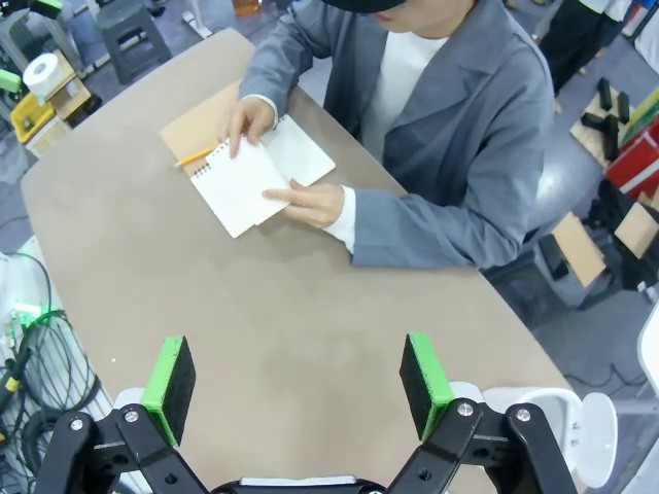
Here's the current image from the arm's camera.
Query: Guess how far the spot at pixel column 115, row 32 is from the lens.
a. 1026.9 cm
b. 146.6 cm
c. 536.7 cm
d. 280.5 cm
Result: b
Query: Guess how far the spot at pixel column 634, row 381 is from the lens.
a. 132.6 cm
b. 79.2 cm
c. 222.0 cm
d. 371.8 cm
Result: a
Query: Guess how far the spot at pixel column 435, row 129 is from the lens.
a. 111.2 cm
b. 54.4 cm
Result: b
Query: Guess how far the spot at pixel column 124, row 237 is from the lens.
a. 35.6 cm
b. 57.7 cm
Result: b
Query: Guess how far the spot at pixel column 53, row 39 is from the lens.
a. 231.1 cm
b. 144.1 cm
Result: b
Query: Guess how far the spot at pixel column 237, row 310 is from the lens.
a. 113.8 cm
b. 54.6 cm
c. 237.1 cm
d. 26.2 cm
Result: b
